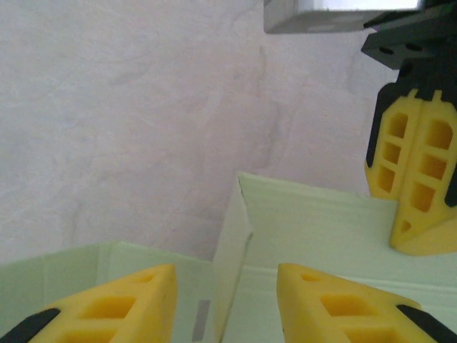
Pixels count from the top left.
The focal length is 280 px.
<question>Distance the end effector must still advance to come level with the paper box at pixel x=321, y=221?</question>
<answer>About 1.1 inches, forward only.</answer>
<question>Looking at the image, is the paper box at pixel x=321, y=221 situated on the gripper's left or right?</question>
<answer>That's right.</answer>
